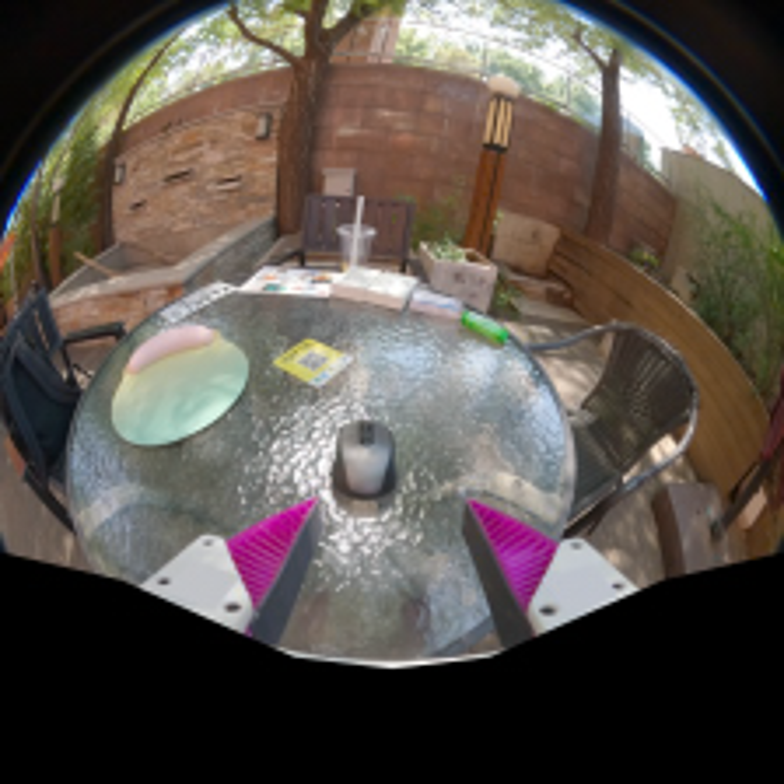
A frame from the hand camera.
Width across the mouse, please.
A. 0.03 metres B. 0.05 metres
Answer:
B
Depth to the yellow card, please.
A. 0.42 metres B. 0.23 metres C. 0.07 metres D. 0.12 metres
Answer:
A
If you stretched a string from the yellow card located at (313, 362) straight to the mouse located at (362, 467), how long would it be?
A. 0.30 metres B. 0.21 metres
Answer:
B
